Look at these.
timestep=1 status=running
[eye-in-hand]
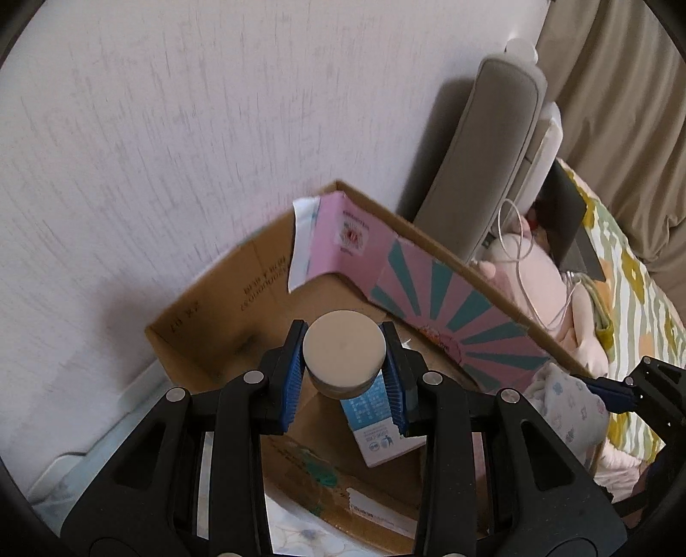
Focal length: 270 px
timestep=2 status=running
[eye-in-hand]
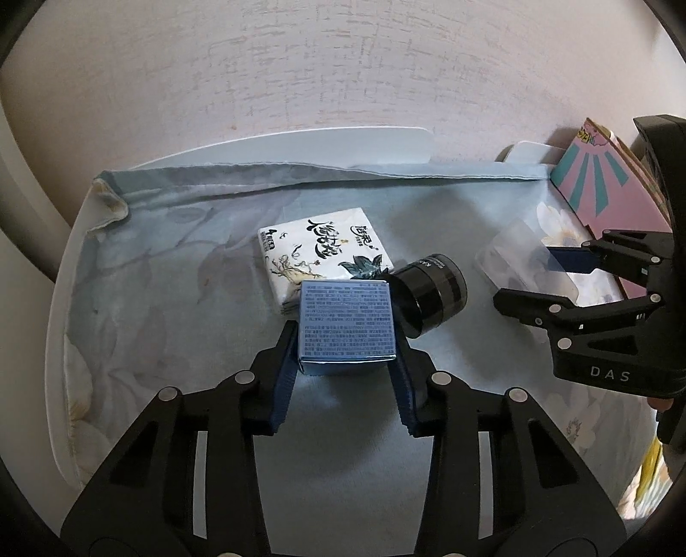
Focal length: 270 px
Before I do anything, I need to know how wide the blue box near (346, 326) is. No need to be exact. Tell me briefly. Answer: Probably around 4 centimetres.
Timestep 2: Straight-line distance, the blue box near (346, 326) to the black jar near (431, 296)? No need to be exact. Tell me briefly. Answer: Roughly 5 centimetres in a straight line.
